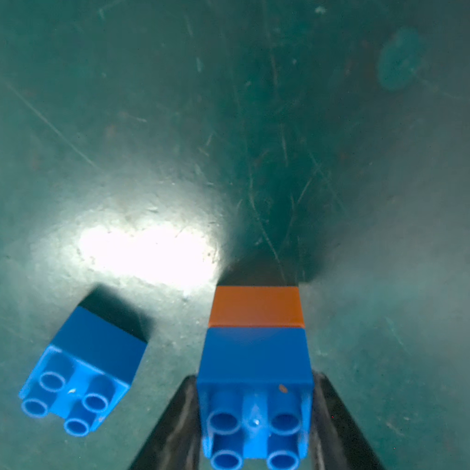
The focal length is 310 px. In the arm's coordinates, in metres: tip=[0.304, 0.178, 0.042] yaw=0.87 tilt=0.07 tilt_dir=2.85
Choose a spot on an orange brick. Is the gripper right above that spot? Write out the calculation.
Orange brick: at (245, 306)
Where the gripper would land: (248, 395)
Gap right in the picture ≈ -0.002 m
Gap up in the picture ≈ 0.013 m
Picture right, in the arm's axes = (cos(yaw), sin(yaw)) = (cos(0.87), sin(0.87)) = (0.645, 0.764)
Picture up, in the arm's axes = (-sin(yaw), cos(yaw)) = (-0.764, 0.645)
Move = gap right × picture right + gap up × picture up = -0.002 × (0.645, 0.764) + 0.013 × (-0.764, 0.645) = (-0.011, 0.007) m
Target = tip + move = (0.304, 0.178) + (-0.011, 0.007) = (0.293, 0.185) m
Length of the move = √((-0.011)² + 0.007²) = 0.013 m
Lined up (within 0.02 m)? 0.013 < 0.02, so yes
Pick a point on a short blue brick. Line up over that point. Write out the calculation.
Short blue brick: at (81, 377)
Where the gripper would land: (248, 395)
Gap right in the picture ≈ -0.062 m
Gap up in the picture ≈ -0.012 m, ignoring height (the point only appears above the landing spot because of the viewpoint)
Picture right, in the arm's axes = (cos(yaw), sin(yaw)) = (cos(0.87), sin(0.87)) = (0.645, 0.764)
Picture up, in the arm's axes = (-sin(yaw), cos(yaw)) = (-0.764, 0.645)
Move = gap right × picture right + gap up × picture up = -0.062 × (0.645, 0.764) + (-0.012) × (-0.764, 0.645) = (-0.031, -0.055) m
Target = tip + move = (0.304, 0.178) + (-0.031, -0.055) = (0.273, 0.123) m
Length of the move = √((-0.031)² + (-0.055)²) = 0.063 m
Lined up already (within 0.02 m)? 0.063 ≥ 0.02, so no
